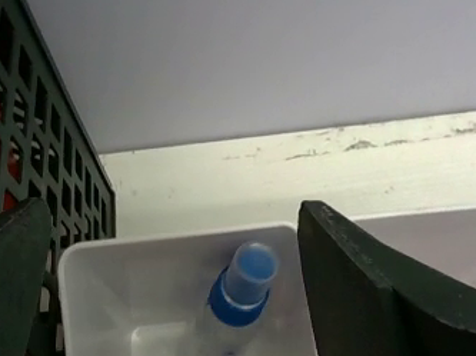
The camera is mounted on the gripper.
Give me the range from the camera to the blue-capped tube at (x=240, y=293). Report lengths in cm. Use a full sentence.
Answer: Measured from the camera, the blue-capped tube at (x=240, y=293) is 22 centimeters away.
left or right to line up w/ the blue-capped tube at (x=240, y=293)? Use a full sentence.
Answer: Relative to the end effector, the blue-capped tube at (x=240, y=293) falls on the right.
